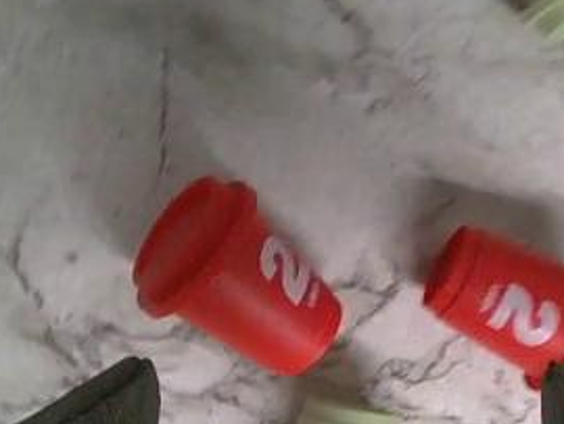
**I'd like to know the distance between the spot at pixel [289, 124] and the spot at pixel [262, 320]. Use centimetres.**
roughly 5.2 centimetres

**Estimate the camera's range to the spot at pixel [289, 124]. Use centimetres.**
roughly 20.7 centimetres

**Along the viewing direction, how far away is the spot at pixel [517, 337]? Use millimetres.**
roughly 192 millimetres

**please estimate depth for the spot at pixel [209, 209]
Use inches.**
roughly 7.0 inches

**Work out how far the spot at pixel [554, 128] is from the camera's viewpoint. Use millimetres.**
roughly 219 millimetres

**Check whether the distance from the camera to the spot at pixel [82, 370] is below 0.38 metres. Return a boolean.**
true

